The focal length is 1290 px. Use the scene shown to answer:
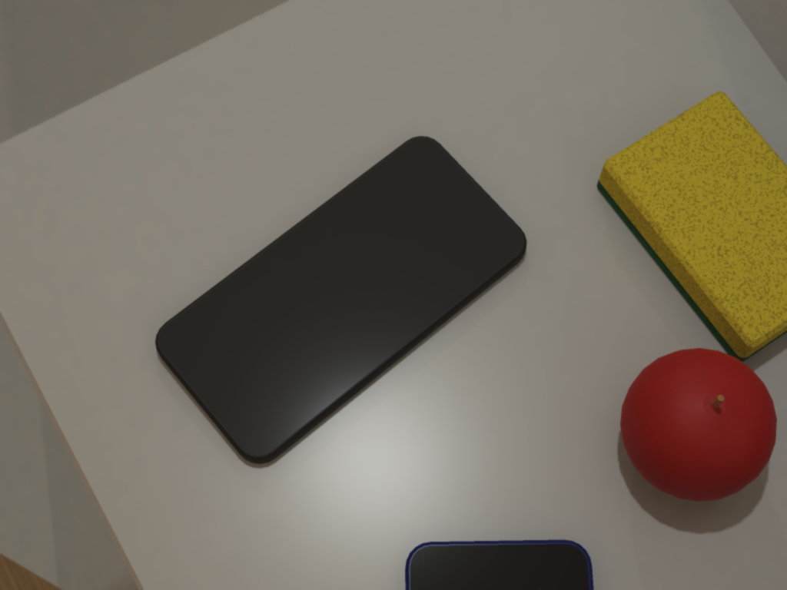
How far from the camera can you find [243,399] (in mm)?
546

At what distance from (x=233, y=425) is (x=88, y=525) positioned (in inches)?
39.10

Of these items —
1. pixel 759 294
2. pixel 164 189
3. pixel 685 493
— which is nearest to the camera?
pixel 685 493

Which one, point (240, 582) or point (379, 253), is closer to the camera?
point (240, 582)

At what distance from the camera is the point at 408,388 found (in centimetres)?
55.6

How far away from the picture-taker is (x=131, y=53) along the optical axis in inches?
66.50

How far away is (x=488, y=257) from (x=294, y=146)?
0.347 ft

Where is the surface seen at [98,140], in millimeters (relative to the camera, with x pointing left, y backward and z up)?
(137, -597, 71)

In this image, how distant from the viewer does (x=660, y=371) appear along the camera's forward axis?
1.675 feet

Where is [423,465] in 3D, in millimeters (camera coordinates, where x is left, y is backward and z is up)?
(-13, -544, -72)

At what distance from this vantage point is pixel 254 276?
1.855 feet

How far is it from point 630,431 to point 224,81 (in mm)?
252

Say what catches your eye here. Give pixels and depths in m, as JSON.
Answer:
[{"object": "sponge", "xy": [711, 218], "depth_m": 0.558}]

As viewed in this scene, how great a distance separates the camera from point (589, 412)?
21.78 inches

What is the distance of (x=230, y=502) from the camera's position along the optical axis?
0.54m

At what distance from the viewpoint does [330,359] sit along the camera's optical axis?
552 millimetres

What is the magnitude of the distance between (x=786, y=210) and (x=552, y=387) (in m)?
0.13

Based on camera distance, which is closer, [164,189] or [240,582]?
[240,582]
